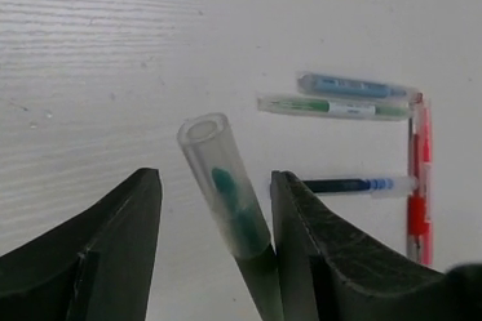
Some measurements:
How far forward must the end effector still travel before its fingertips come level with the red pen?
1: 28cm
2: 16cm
2
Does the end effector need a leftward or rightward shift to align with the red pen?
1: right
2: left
1
